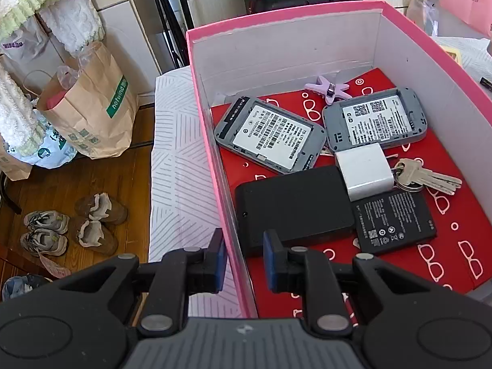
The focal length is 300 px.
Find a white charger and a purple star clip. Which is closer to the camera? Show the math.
White charger: at (364, 171), depth ~ 23.5 cm
Purple star clip: at (328, 87), depth ~ 30.7 cm
Depths: 23.5 < 30.7
Closer to the camera: white charger
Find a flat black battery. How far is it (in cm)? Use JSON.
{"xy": [394, 221], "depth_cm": 21.5}
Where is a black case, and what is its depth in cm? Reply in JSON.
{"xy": [292, 207], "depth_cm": 23.4}
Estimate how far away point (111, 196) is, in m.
1.10
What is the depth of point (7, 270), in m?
0.68
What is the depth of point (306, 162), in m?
0.27
